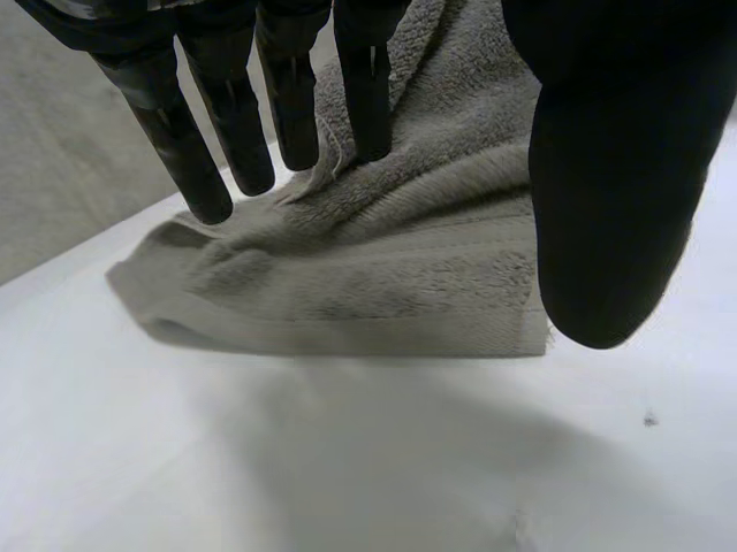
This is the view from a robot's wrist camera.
the spot at <100, 193> distance from viewpoint - 62 cm
the spot at <85, 116> z distance from camera - 59 cm
point-to-point distance the spot at <109, 161>–the spot at <99, 184> - 3 cm
the spot at <109, 161> distance from viewpoint - 62 cm
